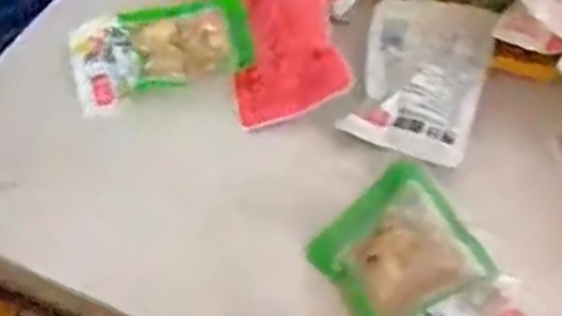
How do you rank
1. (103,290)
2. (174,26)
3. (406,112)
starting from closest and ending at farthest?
(103,290) → (406,112) → (174,26)

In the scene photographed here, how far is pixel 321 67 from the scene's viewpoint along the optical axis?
541 millimetres

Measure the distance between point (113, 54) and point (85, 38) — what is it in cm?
2.5

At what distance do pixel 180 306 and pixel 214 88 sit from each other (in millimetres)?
162

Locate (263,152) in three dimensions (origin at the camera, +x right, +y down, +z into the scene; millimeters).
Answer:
(-11, -3, 520)

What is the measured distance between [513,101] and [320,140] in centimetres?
12.7

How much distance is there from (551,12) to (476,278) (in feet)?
0.632

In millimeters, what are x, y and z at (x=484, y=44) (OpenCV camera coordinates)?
(134, -74, 553)

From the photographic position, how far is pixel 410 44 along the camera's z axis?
1.821 feet

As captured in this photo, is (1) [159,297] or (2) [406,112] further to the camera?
(2) [406,112]

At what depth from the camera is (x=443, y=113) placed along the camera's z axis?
49.8 cm

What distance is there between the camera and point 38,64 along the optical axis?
0.564m

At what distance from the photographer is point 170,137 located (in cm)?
52.8

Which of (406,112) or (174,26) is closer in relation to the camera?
(406,112)

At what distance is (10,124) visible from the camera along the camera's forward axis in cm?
52.3

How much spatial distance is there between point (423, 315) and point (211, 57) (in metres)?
0.232

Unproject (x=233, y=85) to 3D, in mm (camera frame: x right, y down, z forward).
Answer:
(-32, -47, 542)

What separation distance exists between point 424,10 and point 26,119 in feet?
0.921

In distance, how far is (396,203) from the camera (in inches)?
18.15

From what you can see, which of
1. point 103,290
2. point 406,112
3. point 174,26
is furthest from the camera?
point 174,26

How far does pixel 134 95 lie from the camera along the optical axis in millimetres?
544

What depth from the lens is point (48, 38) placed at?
23.14 inches
